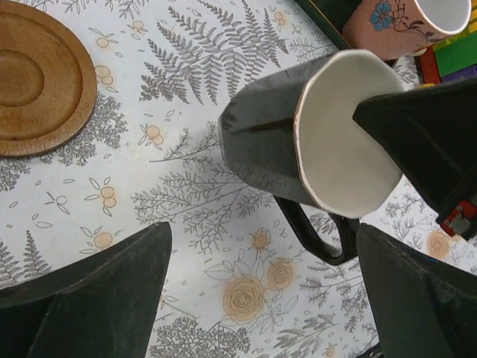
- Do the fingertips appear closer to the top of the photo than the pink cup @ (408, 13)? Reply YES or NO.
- NO.
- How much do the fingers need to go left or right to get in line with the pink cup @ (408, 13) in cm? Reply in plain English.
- I'd say 11.9 centimeters right.
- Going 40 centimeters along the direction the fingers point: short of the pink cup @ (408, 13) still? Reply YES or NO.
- NO
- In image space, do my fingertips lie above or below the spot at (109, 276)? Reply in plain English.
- The fingertips appear above the spot at (109, 276) in the shot.
